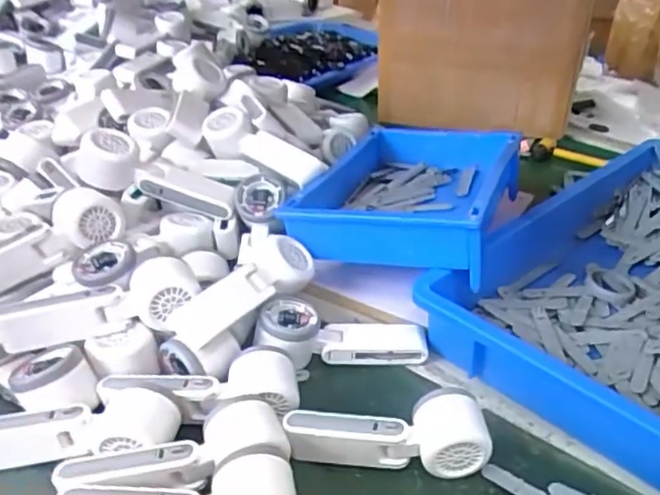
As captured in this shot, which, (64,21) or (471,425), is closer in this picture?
(471,425)

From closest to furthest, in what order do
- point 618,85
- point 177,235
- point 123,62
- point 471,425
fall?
1. point 471,425
2. point 177,235
3. point 123,62
4. point 618,85

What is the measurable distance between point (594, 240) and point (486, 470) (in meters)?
0.423

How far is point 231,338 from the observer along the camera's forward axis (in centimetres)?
60.8

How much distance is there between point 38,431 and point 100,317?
111mm

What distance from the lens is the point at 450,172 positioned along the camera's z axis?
886mm

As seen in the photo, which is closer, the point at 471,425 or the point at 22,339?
the point at 471,425

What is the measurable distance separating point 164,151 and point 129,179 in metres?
0.102

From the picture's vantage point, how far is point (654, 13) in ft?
7.345

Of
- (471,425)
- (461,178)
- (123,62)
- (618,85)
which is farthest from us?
(618,85)

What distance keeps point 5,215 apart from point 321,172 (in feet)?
1.253

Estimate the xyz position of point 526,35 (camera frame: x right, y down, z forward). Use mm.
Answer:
(318, -342, 1015)

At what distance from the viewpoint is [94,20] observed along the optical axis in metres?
1.346

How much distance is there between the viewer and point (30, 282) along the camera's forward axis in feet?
2.276

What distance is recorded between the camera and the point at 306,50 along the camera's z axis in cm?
137.6

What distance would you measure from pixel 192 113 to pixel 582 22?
2.035 feet

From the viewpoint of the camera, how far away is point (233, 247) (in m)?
0.750

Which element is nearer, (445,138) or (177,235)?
(177,235)

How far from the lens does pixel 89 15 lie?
137.4cm

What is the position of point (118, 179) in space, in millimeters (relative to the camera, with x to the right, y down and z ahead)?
(-226, -73, 726)

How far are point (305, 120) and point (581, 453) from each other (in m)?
0.619

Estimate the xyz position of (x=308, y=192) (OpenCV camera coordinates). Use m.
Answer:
(-0.023, -0.063, 0.748)

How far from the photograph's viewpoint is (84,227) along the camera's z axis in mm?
690
